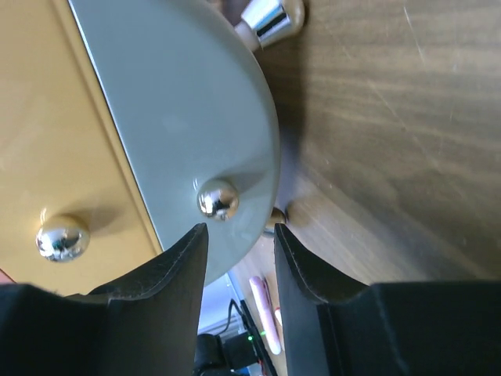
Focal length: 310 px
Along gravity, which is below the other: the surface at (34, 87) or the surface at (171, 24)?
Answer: It's the surface at (171, 24).
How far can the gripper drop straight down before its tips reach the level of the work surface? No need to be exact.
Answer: The drop is 6 cm.
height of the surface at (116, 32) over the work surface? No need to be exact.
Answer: Its height is 8 cm.
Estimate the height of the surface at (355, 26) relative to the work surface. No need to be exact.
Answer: Its height is 0 cm.
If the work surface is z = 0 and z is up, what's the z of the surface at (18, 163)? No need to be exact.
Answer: Its height is 14 cm.
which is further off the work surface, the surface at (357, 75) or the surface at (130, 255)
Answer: The surface at (130, 255) is higher.
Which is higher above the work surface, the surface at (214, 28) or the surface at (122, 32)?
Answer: The surface at (122, 32) is higher.
